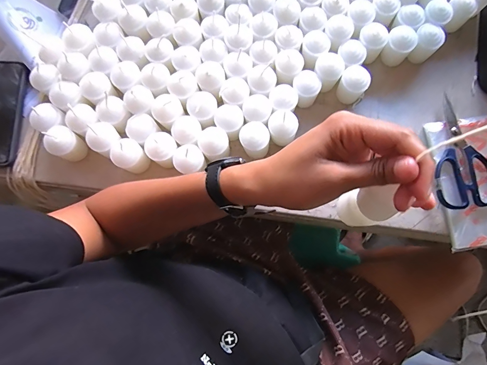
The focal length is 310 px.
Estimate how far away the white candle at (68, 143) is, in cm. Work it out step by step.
Edges: (46, 131), (83, 159)
Physical span ≈ 6.0 cm
Apparent span = √((83 − 46)² + (159 − 131)²) = 46 px
Depth = focal length × physical span / apparent span = 310 × 6.0 / 46 = 40.4 cm
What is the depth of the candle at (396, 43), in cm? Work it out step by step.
Edges: (412, 28), (383, 63)
Physical span ≈ 6.5 cm
Apparent span = √((412 − 383)² + (63 − 28)²) = 45 px
Depth = focal length × physical span / apparent span = 310 × 6.5 / 45 = 44.8 cm
